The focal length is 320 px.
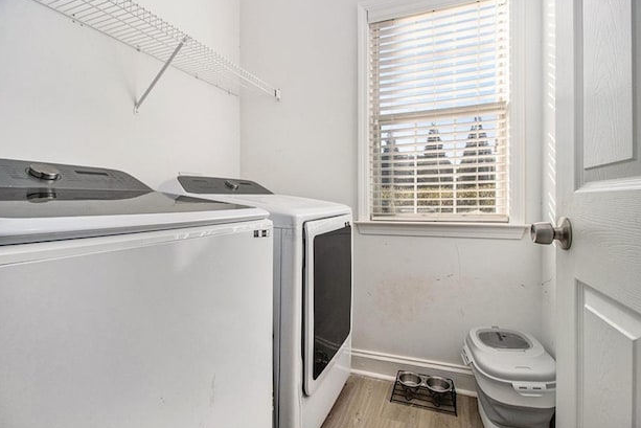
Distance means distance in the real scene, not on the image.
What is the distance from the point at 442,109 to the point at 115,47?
1.68 meters

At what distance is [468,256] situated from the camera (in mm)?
1798

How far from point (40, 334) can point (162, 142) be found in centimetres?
141

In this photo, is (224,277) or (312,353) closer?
(224,277)

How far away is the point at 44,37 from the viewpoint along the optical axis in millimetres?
1197

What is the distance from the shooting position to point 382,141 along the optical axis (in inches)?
79.0

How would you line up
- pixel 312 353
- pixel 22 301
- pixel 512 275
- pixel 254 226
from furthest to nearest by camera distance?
pixel 512 275 > pixel 312 353 > pixel 254 226 > pixel 22 301

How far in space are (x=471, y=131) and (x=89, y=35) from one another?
188 centimetres

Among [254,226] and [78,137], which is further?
[78,137]

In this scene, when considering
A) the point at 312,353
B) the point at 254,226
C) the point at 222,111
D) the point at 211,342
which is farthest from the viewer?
the point at 222,111

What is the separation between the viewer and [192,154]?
6.24ft

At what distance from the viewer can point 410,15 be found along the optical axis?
6.17ft

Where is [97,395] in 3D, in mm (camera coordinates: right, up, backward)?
(-367, -298, -541)

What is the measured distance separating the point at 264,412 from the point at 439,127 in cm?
166

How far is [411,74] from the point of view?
191 centimetres

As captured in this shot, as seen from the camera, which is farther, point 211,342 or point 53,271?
point 211,342

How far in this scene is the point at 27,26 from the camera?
1.15m

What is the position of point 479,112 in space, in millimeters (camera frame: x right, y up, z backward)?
(888, 566, -1793)

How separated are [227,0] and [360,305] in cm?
219

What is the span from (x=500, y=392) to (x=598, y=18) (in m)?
1.32

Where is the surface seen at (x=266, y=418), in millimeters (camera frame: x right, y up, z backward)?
(-172, -647, -1036)

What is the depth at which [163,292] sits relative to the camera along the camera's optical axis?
65 cm

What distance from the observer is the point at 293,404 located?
3.91 feet
